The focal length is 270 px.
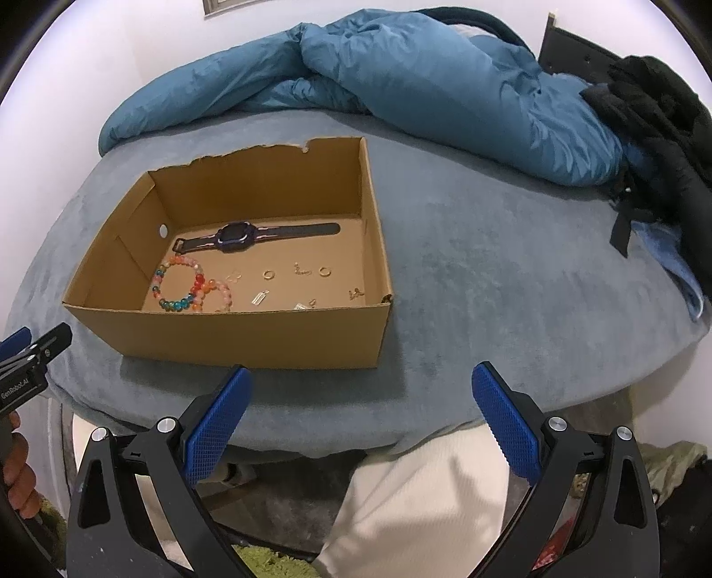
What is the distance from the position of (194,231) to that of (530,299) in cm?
45.6

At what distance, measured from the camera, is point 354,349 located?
0.193 meters

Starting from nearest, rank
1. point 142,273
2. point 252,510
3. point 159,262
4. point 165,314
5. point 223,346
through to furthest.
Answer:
point 165,314
point 223,346
point 142,273
point 159,262
point 252,510

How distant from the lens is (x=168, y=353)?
7.87 inches

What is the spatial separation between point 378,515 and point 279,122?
2.447 ft

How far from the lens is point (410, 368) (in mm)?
238

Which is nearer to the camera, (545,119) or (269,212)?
(269,212)

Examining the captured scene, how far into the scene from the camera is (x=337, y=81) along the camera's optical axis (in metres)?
0.433

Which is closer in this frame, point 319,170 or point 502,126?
point 319,170

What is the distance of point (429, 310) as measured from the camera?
27.5 cm

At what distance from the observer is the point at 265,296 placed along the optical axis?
278 mm

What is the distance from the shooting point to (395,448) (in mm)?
231

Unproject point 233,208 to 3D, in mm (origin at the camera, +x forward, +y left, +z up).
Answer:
(324, 174, 112)

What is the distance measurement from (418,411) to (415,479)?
7.1 cm

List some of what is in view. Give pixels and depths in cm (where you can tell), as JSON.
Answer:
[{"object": "open cardboard box", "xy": [249, 337], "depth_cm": 17.0}, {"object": "rumpled blue duvet", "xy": [400, 75], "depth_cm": 35.1}, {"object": "dark purple watch", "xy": [237, 236], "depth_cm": 30.8}, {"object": "multicoloured bead bracelet", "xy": [177, 289]}, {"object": "smaller orange-pink bead bracelet", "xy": [220, 291]}]

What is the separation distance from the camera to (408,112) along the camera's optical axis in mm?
418

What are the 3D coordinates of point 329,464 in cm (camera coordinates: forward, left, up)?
(62.0, 9.4, -45.8)

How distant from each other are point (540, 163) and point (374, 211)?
0.384m
